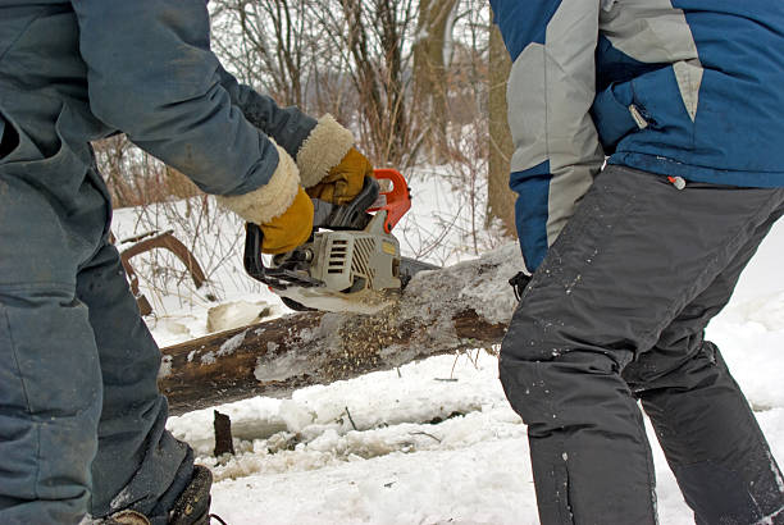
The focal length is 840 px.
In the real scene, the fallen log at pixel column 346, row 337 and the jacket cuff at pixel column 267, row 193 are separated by two feet, point to point.
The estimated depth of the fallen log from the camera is eight feet.
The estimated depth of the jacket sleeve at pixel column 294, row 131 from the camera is seven feet.
